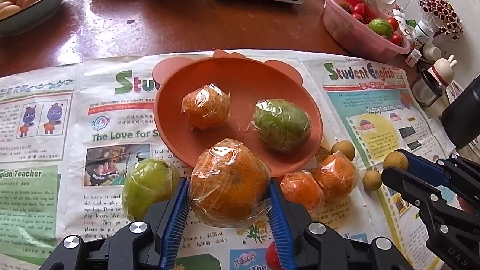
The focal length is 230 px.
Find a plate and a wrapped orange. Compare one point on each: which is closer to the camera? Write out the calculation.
Plate: at (167, 112), depth ≈ 19.2 cm
Wrapped orange: at (229, 183), depth ≈ 10.2 cm
Compare the depths: 10.2 < 19.2
Answer: wrapped orange
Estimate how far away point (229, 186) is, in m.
0.102
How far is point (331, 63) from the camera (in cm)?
31.3
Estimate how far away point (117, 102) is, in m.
0.204
